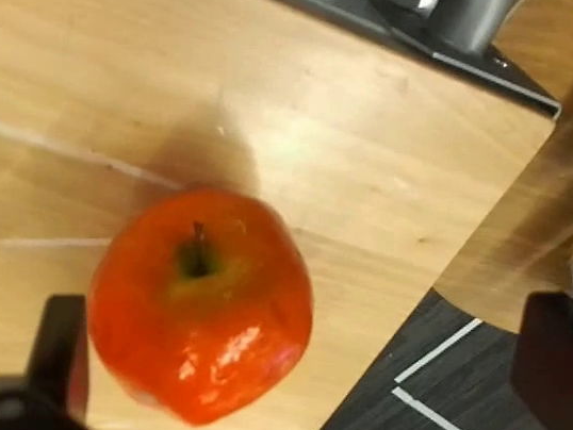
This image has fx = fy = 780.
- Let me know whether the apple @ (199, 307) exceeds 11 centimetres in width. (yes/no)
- No
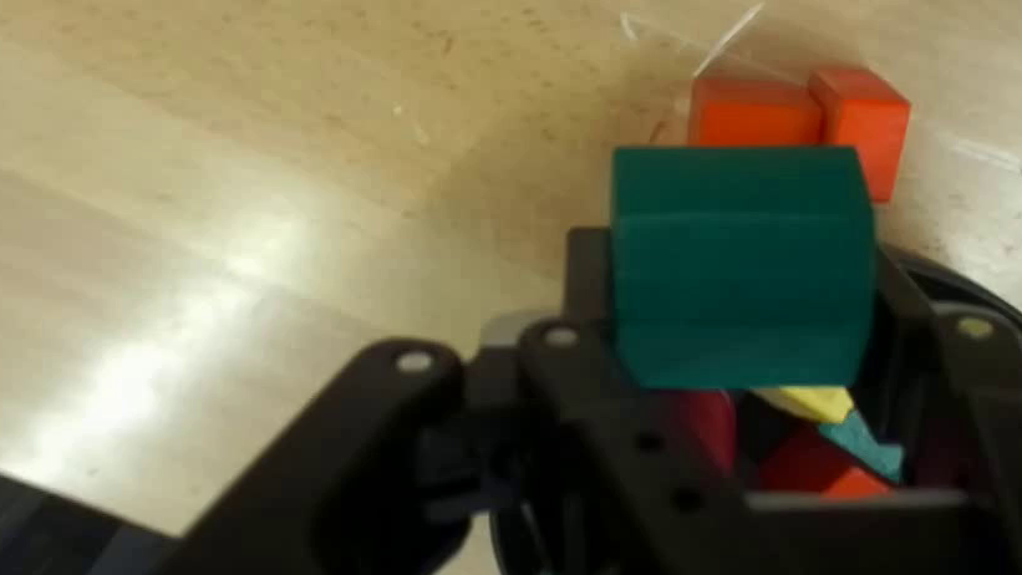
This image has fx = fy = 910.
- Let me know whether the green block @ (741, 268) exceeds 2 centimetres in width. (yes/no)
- Yes
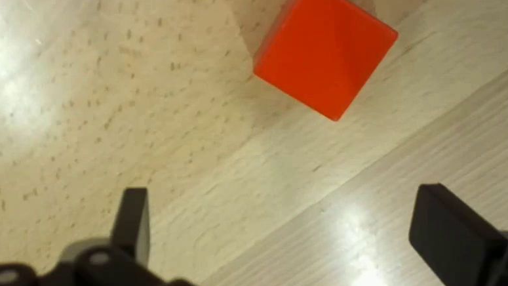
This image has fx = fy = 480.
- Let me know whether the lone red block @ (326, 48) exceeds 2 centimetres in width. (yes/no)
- Yes
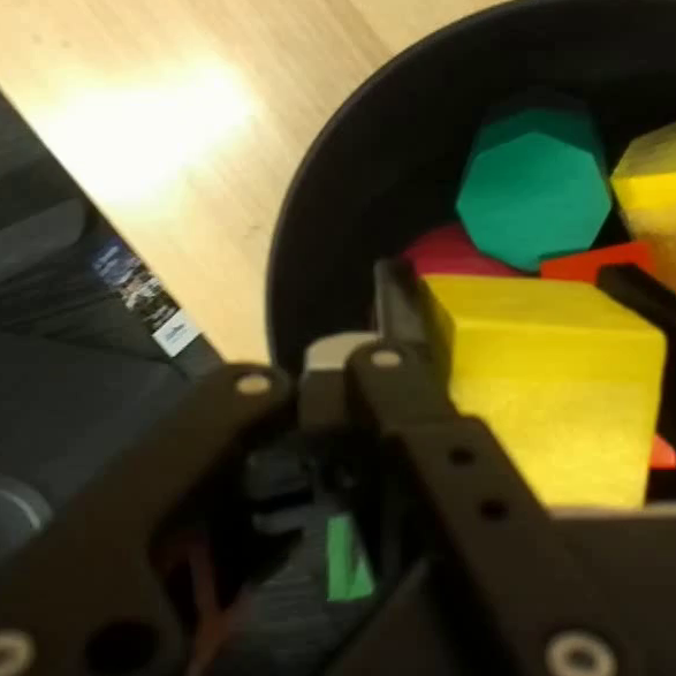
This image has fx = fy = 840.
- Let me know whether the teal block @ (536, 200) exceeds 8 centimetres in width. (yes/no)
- No
